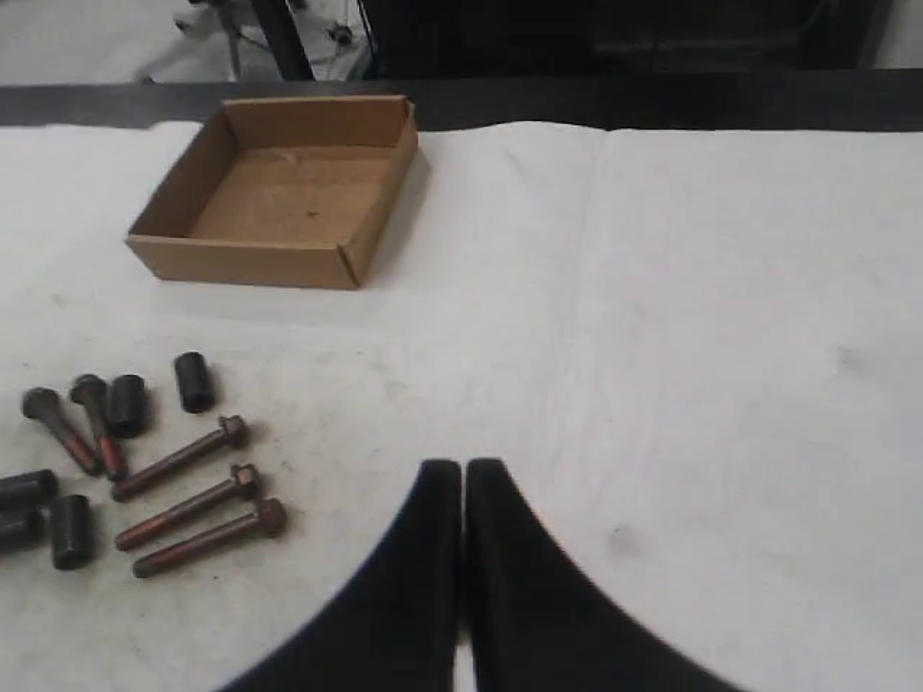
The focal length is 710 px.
The cardboard box at pixel 280,193 is approximately 0.168 m in width.
From the camera's viewpoint, the closer of the cardboard box at pixel 280,193 and the rusty hex-headed bolt at pixel 39,402 is the rusty hex-headed bolt.
